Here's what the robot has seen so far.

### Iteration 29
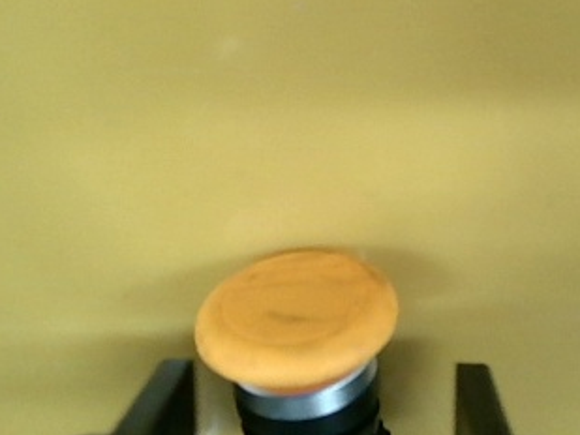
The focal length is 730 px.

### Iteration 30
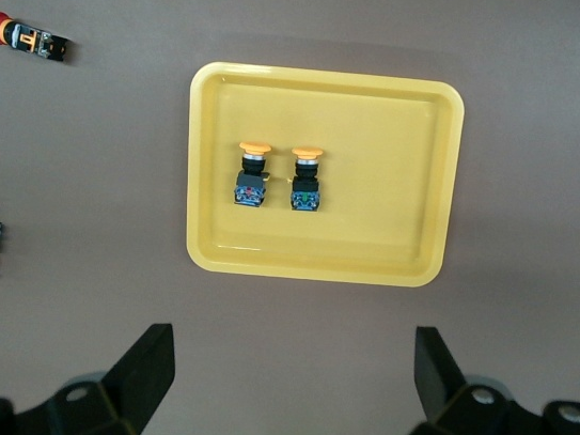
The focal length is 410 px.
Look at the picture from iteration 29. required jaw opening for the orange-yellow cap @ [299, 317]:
3.9 cm
